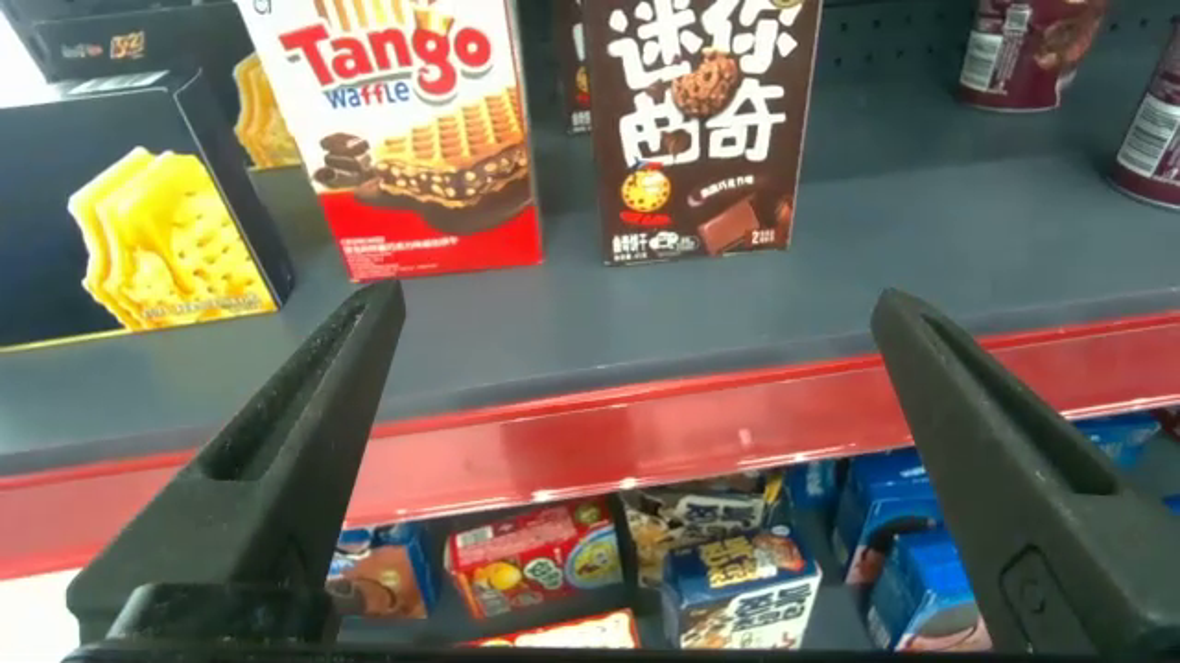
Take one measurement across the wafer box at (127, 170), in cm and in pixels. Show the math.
Real span: about 11.3 cm
Endpoints: (115, 78), (149, 330)
Apparent span = sqrt((149 - 115)^2 + (330 - 78)^2) = 254 px
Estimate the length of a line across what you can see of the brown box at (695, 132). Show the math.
Real span: about 9.0 cm
Endpoints: (594, 132), (802, 132)
Apparent span = 802 - 594 = 208 px
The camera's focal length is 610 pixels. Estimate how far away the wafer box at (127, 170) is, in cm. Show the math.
Depth = focal length * real span / apparent span = 610 * 11.3 / 254 = 27.1 cm
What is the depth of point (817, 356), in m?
0.244
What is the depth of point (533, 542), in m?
0.555
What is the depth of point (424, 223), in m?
0.283
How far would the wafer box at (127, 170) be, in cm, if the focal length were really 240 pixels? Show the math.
Depth = focal length * real span / apparent span = 240 * 11.3 / 254 = 10.7 cm
